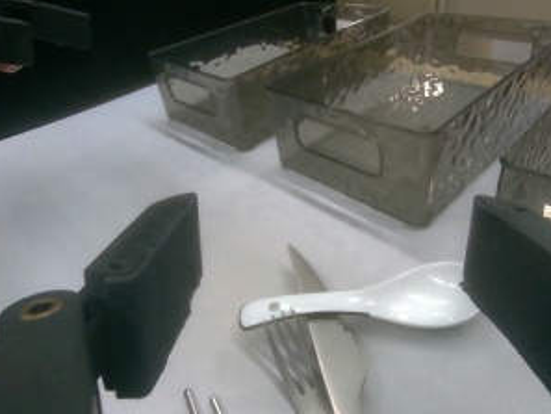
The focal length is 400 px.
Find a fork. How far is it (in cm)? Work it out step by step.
Position in the image: (290, 340)
Edges: (278, 372), (315, 361)
Apparent size = sqrt((315 - 278)^2 + (372 - 361)^2) = 39 px
True size ≈ 2.0 cm
Distance = focal length * true size / apparent size = 400 * 2.0 / 39 = 20.5 cm
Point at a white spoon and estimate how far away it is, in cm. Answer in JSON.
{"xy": [420, 299], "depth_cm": 22.5}
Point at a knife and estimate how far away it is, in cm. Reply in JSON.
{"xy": [333, 342], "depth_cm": 20.4}
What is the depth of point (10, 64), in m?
0.244
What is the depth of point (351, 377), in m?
0.189
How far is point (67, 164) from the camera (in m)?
0.421
